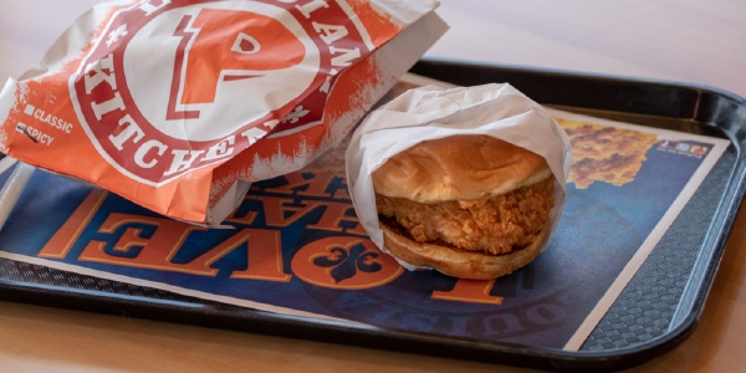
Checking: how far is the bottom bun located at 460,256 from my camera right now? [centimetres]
It's roughly 56.6 cm from the lens.
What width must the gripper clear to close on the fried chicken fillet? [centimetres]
Looks like 10.6 cm.
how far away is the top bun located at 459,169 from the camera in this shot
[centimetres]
55.3 cm from the camera.
